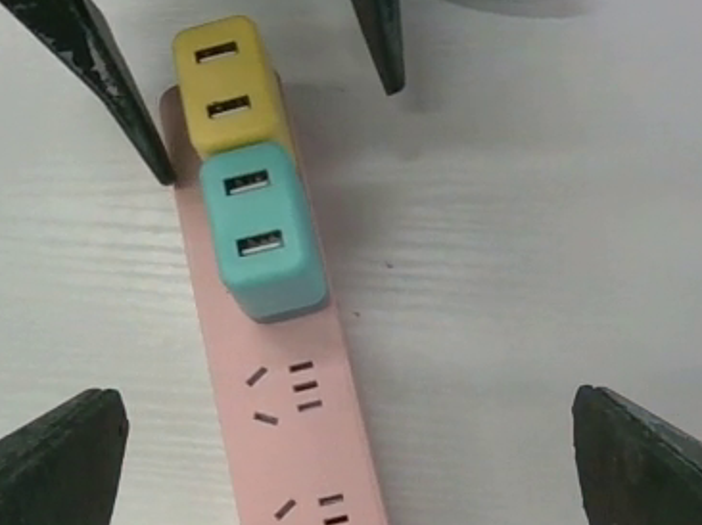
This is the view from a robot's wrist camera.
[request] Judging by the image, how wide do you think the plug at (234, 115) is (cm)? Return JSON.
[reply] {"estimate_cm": 2.8}
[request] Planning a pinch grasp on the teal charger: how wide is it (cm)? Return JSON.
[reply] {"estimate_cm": 2.7}
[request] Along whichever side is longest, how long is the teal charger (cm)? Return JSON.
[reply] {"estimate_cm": 5.2}
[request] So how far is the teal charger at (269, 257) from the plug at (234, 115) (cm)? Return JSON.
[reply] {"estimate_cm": 4.4}
